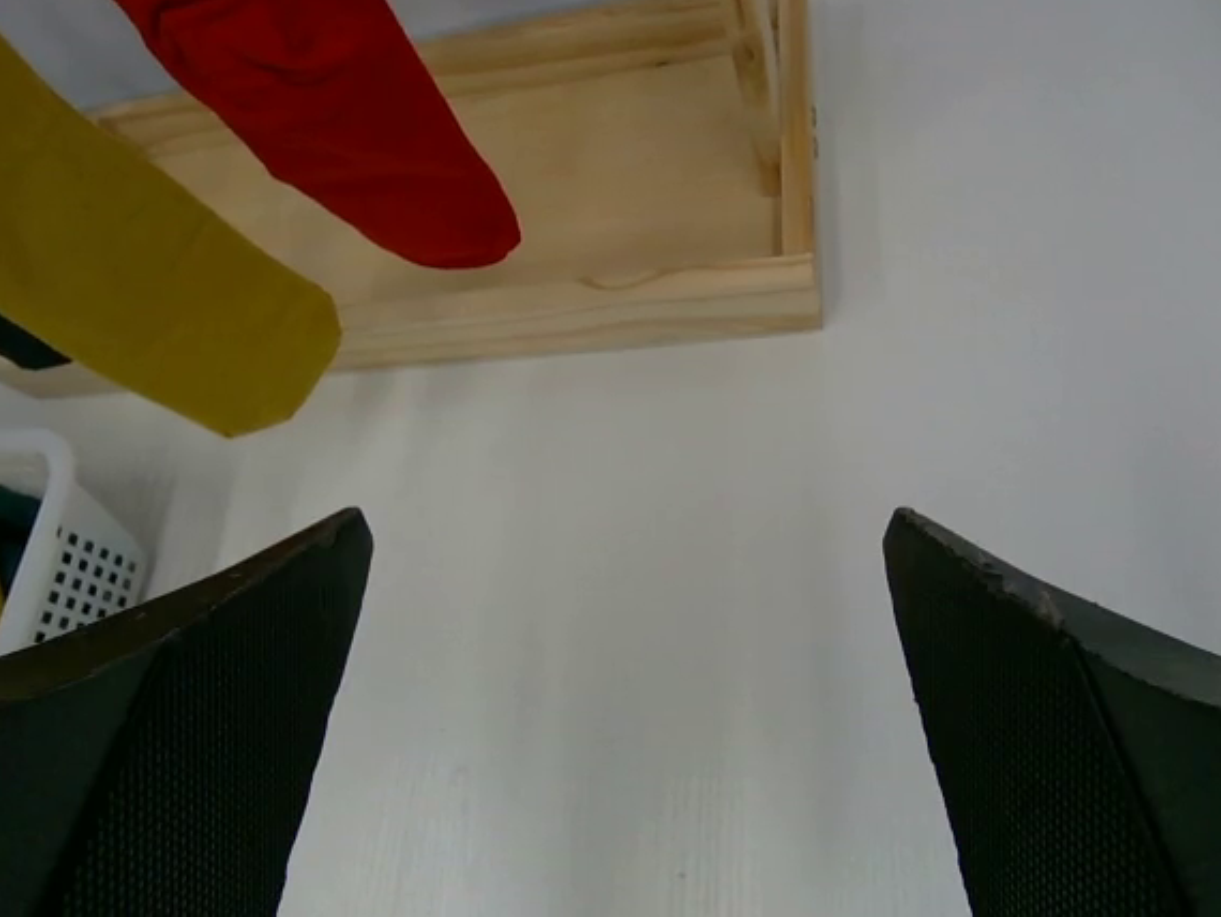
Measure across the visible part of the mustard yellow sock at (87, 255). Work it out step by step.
Physical span ≈ 7.3 cm
Edge pixels: (29, 328), (156, 170)
Span in pixels = sqrt((156 - 29)^2 + (328 - 170)^2) = 203 px
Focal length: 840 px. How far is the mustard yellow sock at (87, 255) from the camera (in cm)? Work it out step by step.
Depth = focal length * physical span / span in pixels = 840 * 7.3 / 203 = 30.2 cm
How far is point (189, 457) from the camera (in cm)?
54.4
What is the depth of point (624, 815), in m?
0.381
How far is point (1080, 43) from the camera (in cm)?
50.0
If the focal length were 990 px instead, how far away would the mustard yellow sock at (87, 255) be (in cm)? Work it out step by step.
Depth = focal length * physical span / span in pixels = 990 * 7.3 / 203 = 35.6 cm
